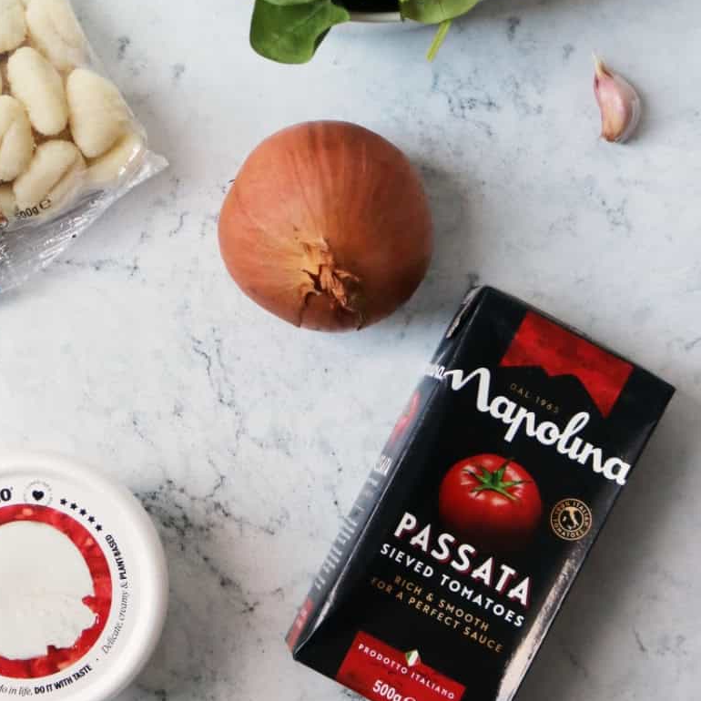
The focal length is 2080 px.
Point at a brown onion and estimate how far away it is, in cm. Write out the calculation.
Location: (326, 227)
Opposite edges: (233, 184), (426, 271)
Size in pixels = sqrt((426 - 233)^2 + (271 - 184)^2) = 212 px
Real size ≈ 8.0 cm
Depth = focal length * real size / size in pixels = 2080 * 8.0 / 212 = 78.5 cm
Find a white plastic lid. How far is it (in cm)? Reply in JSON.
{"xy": [30, 589], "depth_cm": 81.7}
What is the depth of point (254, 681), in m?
0.853
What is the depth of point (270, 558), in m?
0.853
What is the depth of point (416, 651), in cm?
78.8
